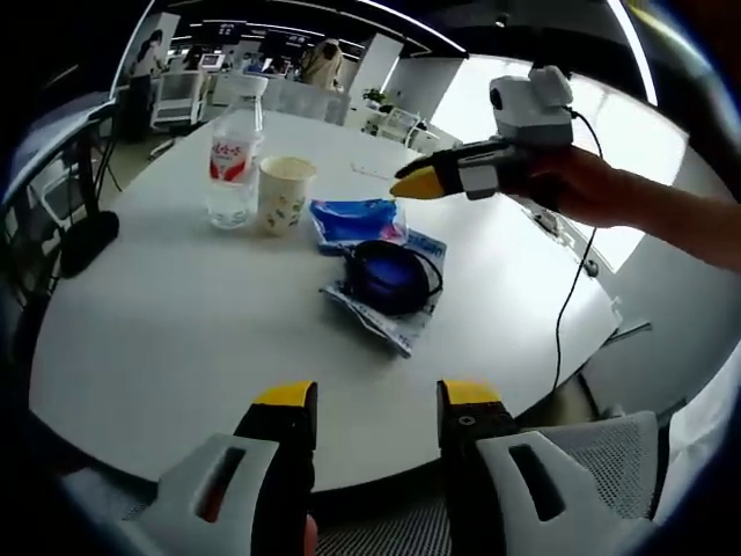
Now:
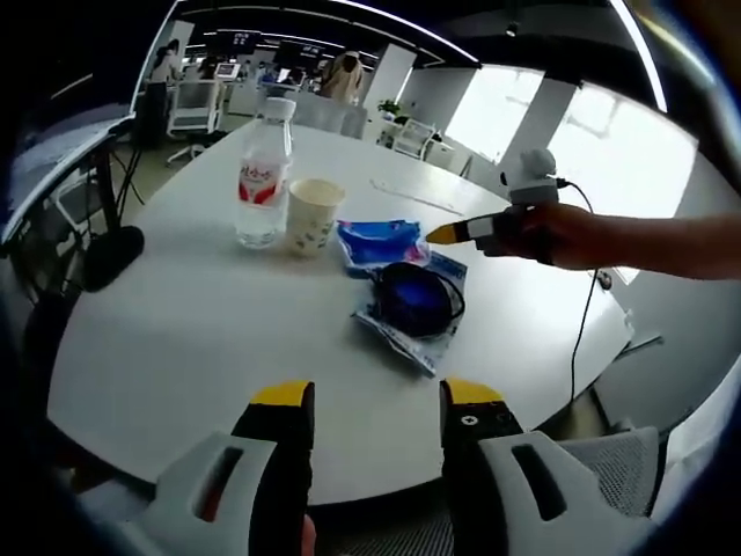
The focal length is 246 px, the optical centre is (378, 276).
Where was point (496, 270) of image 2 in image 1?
[476, 249]
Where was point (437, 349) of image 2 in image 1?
[413, 328]
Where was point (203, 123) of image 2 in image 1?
[186, 114]
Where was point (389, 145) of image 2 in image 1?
[374, 133]
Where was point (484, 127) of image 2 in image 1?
[469, 117]
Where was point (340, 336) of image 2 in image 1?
[313, 315]
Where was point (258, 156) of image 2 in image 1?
[232, 136]
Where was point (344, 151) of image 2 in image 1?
[324, 136]
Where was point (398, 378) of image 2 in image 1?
[373, 358]
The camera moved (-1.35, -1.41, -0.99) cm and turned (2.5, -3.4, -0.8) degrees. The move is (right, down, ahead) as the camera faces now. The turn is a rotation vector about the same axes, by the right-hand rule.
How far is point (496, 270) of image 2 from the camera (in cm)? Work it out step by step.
Match in image 1: (476, 249)
Lens distortion: too large to triangulate
Depth by eye ≈ 47.7 cm
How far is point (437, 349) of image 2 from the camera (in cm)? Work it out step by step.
Match in image 1: (413, 328)
Lens distortion: small
Without the rotation = (413, 328) rotated by (-2.5, 3.4, 0.8) degrees = (428, 341)
Parallax in x = 428 − 437 = -9 px, too small to triangulate
Depth by eye ≈ 25.2 cm
